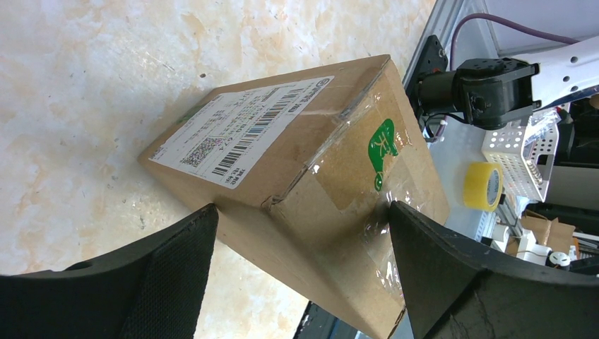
In the gripper's forward direction, the gap from the tips to the white label at pixel (215, 148) measures 1.3 in.
Lining my fingers up with the box at pixel (298, 148) takes a sideways move of 0.1 in left.
Horizontally, the white label at pixel (215, 148) is offset from the gripper to the left.
